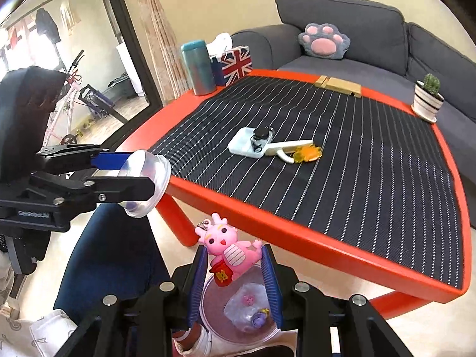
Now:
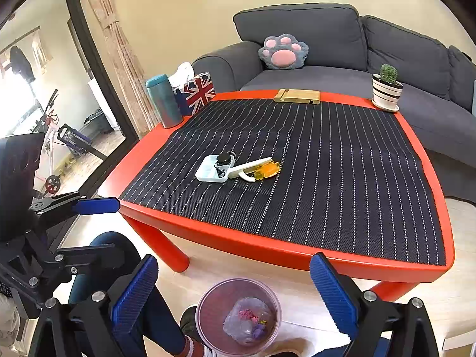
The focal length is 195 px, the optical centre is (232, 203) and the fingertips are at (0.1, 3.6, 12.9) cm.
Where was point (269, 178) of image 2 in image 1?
[309, 162]
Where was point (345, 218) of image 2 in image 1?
[381, 221]
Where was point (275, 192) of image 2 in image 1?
[315, 179]
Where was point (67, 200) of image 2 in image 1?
[84, 149]
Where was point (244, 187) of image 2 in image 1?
[280, 167]
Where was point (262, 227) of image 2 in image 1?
[298, 214]
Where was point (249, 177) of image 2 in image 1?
[288, 157]
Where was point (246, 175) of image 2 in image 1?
[285, 154]
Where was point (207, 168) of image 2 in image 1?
[242, 141]
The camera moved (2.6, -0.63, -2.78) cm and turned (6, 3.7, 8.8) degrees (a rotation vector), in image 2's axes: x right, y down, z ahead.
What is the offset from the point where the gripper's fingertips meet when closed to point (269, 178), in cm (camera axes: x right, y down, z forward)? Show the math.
Same point in image 1: (309, 162)
Lens distortion: too large to triangulate
Depth by eye ≈ 29.4 cm
Right of the camera = (x − centre x) × depth ÷ focal length = (269 − 232) × 29.4 ÷ 195 = 5.6 cm
Down from the camera = (y − centre y) × depth ÷ focal length = (178 − 203) × 29.4 ÷ 195 = -3.8 cm
Offset = (right, down, depth) − fingertips = (5.6, -3.8, 29.4) − (0.1, 3.6, 12.9) = (5.5, -7.4, 16.5) cm
Is that point where the fingertips would close? no
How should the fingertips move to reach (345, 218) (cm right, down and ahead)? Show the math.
Same point in image 1: (381, 221)
Lens distortion: too large to triangulate
Depth by eye ≈ 21.9 cm
Right of the camera ≈ 14.4 cm
Down from the camera ≈ 2.0 cm
Offset = (right, down, depth) − fingertips = (14.4, 2.0, 21.9) − (0.1, 3.6, 12.9) = (14.3, -1.6, 9.0) cm
Is that point where the fingertips would close? no
